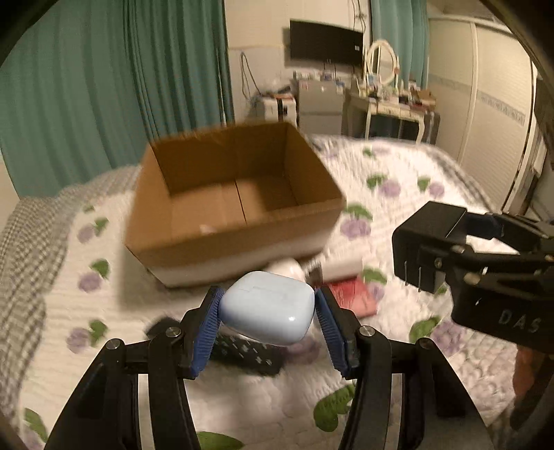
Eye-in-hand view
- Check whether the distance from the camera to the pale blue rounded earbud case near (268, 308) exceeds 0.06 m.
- yes
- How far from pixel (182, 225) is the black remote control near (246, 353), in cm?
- It comes to 21.3 cm.
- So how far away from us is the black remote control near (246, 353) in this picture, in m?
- Close to 0.177 m.
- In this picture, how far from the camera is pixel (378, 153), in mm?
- About 388 mm from the camera.
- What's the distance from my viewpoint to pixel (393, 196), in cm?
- I'd estimate 32.4 cm.
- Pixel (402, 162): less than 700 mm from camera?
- yes
